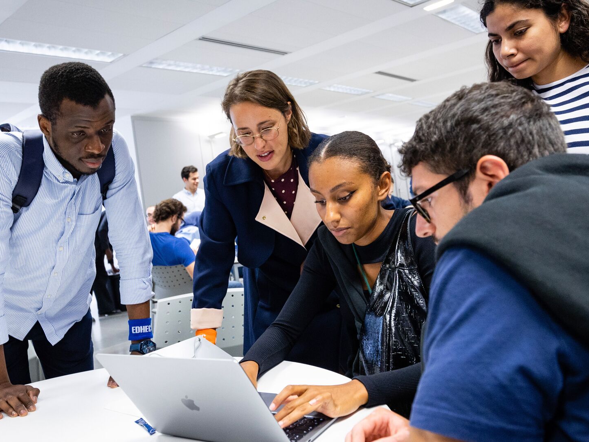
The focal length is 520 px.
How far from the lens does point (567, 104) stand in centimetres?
134

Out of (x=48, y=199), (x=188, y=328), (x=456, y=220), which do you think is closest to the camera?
(x=456, y=220)

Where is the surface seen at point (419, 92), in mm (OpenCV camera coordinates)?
(2437, -2516, 10232)

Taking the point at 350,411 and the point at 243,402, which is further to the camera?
the point at 350,411

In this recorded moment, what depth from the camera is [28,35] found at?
4.97 meters

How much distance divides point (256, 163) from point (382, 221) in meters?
0.51

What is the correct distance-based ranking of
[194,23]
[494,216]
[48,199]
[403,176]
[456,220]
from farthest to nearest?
[194,23] > [48,199] > [403,176] > [456,220] > [494,216]

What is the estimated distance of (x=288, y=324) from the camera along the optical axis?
1.50m

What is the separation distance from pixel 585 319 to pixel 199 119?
390 inches

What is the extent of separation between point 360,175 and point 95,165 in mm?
763

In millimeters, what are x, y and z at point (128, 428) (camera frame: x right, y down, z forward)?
(-359, 450, 1140)

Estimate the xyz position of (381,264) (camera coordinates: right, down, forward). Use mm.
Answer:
(235, 120, 1422)

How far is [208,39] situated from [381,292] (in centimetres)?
501

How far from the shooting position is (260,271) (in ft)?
6.07

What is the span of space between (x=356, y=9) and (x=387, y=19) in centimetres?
62

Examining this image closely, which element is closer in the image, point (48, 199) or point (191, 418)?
point (191, 418)

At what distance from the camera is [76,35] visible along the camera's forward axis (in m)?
5.17

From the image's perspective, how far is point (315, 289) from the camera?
155 centimetres

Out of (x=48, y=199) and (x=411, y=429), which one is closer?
(x=411, y=429)

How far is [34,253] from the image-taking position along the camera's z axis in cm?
156

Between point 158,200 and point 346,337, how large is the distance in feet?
26.4

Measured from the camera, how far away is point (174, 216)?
481 cm

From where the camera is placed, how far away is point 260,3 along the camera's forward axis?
4.82 m
